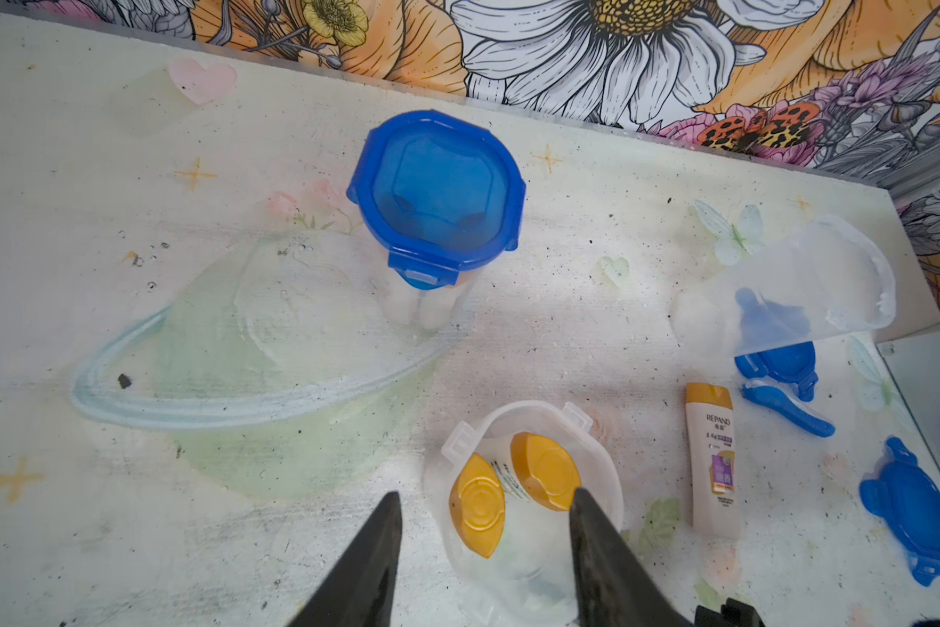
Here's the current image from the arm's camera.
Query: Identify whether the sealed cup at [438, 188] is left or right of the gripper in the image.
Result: left
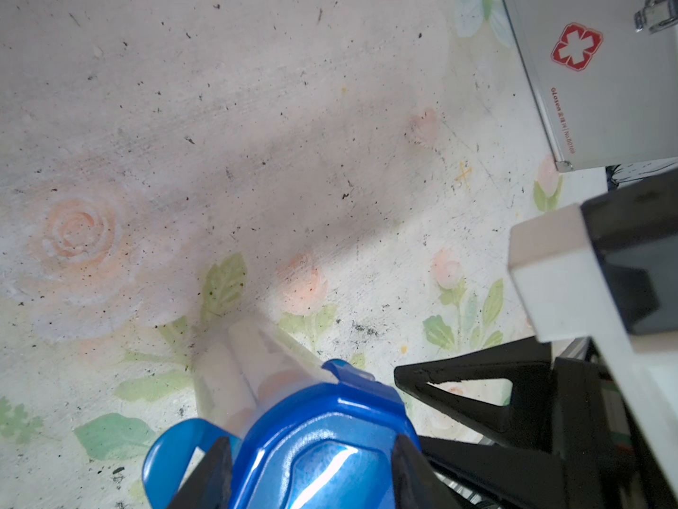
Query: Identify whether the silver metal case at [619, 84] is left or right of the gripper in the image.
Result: right
